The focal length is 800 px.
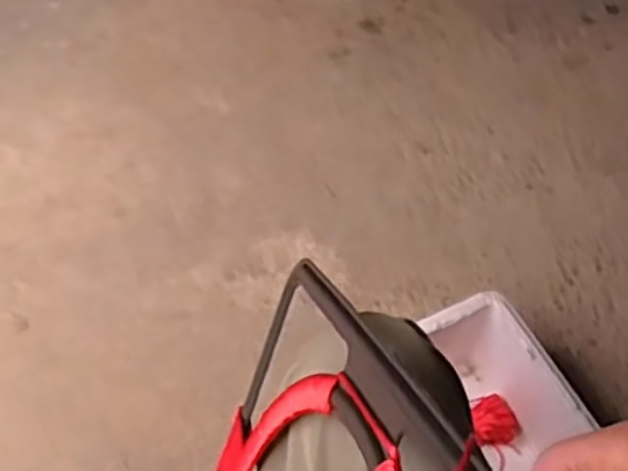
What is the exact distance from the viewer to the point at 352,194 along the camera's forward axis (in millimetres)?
1134

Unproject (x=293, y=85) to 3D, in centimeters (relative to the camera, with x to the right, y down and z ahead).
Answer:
(-3.3, -23.3, 124.5)

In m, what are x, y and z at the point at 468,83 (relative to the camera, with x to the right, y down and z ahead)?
(0.249, -0.244, 1.277)

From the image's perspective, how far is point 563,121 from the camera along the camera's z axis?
1.236 m

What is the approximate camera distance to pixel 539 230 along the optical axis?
1.115 m

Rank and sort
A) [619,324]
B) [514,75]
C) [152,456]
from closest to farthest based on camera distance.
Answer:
[152,456] → [619,324] → [514,75]

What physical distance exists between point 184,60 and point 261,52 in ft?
0.408

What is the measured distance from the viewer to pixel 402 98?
124.7 cm

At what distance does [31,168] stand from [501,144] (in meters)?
0.681

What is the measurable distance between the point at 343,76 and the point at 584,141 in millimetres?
385

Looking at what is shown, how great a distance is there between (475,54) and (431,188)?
304 mm

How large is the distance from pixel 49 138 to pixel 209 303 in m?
0.351

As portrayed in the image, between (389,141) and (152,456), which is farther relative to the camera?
(389,141)

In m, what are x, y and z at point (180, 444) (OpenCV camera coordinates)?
(-0.150, 0.235, 0.898)

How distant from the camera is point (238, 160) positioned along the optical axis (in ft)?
3.779

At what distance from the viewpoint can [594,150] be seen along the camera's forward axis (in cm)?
120.0

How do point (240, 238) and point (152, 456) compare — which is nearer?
point (152, 456)

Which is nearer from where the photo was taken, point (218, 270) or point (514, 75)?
point (218, 270)

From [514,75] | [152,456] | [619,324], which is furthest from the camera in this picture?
[514,75]

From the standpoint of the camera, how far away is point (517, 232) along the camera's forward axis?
3.647 feet

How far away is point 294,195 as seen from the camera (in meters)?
1.125

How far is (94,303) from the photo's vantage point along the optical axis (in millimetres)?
990

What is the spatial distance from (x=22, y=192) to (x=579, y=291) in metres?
0.751
